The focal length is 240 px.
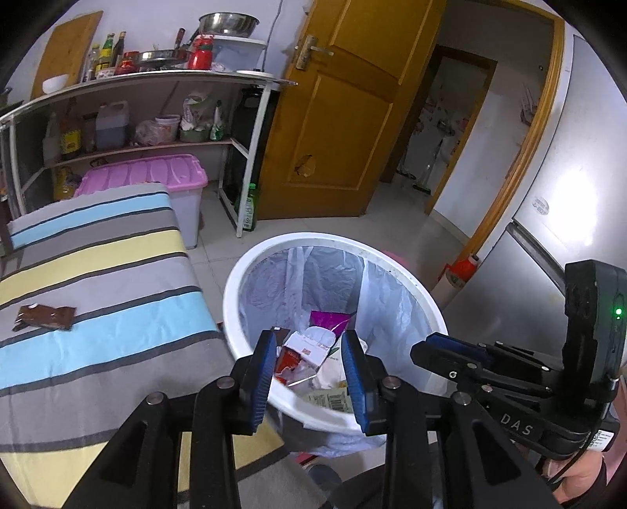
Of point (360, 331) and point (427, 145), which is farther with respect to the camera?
point (427, 145)

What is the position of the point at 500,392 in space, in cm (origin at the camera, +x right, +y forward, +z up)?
(9.9, 8.5, -6.2)

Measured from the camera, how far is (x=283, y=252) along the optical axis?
0.291 m

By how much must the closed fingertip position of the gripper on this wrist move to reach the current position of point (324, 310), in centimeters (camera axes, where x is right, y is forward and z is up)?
(2.2, 25.7, -2.5)

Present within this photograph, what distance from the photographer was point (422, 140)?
104.14 inches

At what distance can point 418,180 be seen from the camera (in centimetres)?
305.4

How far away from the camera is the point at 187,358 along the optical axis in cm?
15.2

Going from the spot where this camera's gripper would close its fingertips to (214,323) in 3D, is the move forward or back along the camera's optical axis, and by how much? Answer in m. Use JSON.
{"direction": "forward", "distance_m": 0.058}

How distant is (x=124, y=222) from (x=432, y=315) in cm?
39.6

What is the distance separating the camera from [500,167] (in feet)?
5.046

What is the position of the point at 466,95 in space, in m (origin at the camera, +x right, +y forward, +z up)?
(2.089, 2.040, 2.390)

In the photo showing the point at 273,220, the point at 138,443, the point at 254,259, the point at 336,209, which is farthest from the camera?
the point at 336,209

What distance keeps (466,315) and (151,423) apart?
79.7 cm

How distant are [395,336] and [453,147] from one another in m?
3.748

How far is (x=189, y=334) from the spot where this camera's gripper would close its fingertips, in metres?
0.102

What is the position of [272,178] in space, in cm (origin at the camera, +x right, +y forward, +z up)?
(-18.7, 110.6, 46.4)

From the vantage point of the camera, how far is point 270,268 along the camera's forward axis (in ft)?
0.927

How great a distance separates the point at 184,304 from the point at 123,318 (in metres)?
0.058

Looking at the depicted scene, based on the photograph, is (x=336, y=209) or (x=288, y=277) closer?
(x=288, y=277)

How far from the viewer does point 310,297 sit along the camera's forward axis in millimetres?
366

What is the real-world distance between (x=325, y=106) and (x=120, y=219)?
1058mm

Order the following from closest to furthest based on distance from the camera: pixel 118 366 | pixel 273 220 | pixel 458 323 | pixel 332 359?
pixel 118 366 < pixel 332 359 < pixel 458 323 < pixel 273 220

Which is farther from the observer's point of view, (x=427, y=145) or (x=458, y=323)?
(x=427, y=145)

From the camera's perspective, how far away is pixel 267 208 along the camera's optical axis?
120.4cm

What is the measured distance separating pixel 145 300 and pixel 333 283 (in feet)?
0.836

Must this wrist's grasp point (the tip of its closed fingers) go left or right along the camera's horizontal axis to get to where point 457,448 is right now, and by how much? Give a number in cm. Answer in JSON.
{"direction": "right", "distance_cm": 4.3}

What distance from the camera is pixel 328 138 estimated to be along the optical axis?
108.6cm
